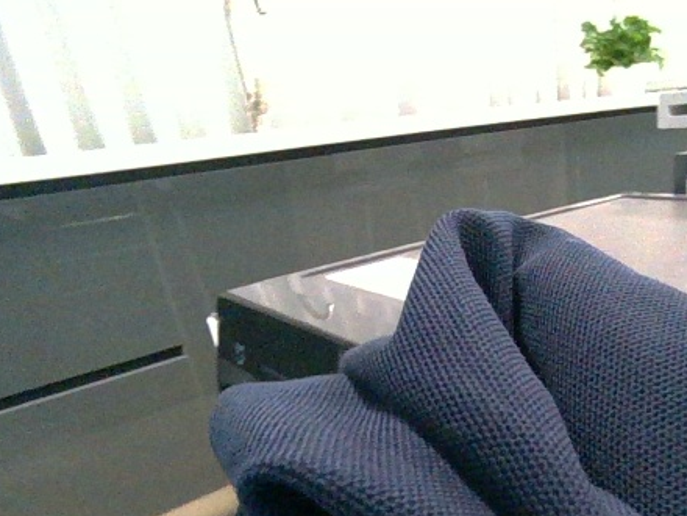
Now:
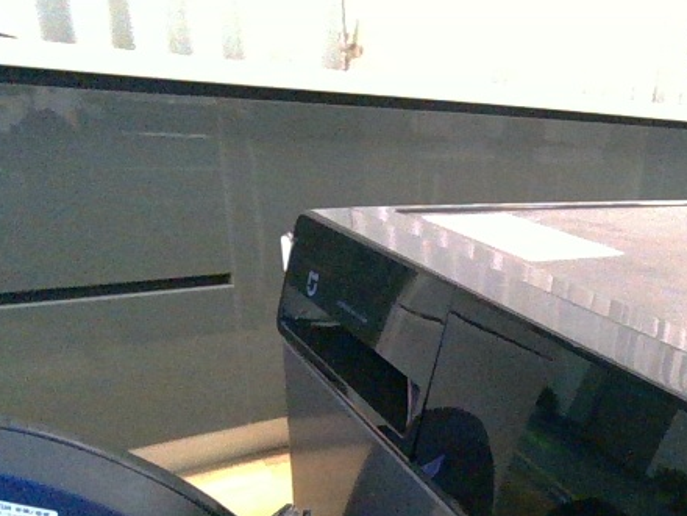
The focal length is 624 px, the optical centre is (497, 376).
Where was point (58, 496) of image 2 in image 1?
out of view
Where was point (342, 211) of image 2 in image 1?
[253, 287]
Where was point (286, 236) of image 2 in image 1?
[212, 316]
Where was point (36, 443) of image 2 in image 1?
out of view
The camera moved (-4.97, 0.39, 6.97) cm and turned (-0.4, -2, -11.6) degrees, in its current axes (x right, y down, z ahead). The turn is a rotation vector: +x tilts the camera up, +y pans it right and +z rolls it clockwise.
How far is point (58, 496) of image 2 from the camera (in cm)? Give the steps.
Match in image 1: out of view, so can't triangulate
Depth ≈ 38.1 cm
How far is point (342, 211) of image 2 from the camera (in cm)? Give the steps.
Match in image 1: (253, 287)
Lens distortion: small
With the camera's turn undone = (253, 287) rotated by (0.4, 2, 11.6) degrees = (300, 239)
Disparity in x = 300 - 342 = -42 px
Pixels from centre = 300 - 497 = -197 px
Depth = (focal length * move right - pixels from centre * move ahead) / disparity = (624 * (-4.97) - (-197) * 6.97) / (-42) = (-3101.28 - (-1373.09)) / (-42) = -1728.19 / (-42) = 41.1 cm
